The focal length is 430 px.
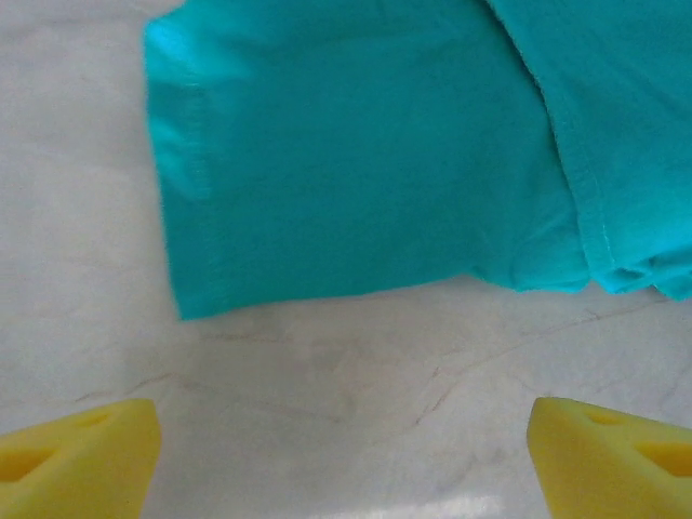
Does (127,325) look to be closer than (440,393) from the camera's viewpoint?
Yes

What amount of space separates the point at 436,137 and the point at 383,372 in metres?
0.08

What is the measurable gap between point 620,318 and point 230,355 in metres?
0.16

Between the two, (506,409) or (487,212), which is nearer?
(487,212)

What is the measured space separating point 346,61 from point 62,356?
12.5 cm

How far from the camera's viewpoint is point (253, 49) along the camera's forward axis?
0.13 meters

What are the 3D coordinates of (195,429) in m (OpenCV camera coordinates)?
(-0.046, 0.054, 0.134)

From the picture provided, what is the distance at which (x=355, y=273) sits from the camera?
138 mm

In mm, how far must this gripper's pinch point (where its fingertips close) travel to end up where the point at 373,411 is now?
59

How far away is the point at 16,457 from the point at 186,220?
0.07 metres

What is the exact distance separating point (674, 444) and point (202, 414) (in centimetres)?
12.0

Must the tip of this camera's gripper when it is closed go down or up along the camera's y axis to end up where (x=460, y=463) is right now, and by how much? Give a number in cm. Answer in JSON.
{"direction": "down", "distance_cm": 3.9}

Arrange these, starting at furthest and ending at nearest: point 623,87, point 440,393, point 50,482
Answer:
point 440,393, point 623,87, point 50,482

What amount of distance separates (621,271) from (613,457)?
0.10m

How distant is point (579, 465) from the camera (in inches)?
2.97

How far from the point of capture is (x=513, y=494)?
6.25 inches

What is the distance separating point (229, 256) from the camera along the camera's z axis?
13.2 centimetres

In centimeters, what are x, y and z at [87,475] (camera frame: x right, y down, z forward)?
(-4.1, 3.5, 6.9)

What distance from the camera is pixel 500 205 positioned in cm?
13.3

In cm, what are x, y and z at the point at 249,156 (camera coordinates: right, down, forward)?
(-2.8, -3.2, 13.1)

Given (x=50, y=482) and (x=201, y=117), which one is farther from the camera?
(x=201, y=117)

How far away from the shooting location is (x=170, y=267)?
5.11 inches

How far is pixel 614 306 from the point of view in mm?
175

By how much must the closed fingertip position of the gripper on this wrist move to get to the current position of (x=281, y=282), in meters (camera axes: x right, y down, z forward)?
(-0.019, -0.028, 0.044)

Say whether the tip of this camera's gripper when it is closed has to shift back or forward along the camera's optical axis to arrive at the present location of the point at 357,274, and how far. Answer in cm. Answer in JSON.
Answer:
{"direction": "forward", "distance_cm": 4.5}

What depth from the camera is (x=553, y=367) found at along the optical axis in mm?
166

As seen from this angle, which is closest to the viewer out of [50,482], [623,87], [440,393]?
[50,482]
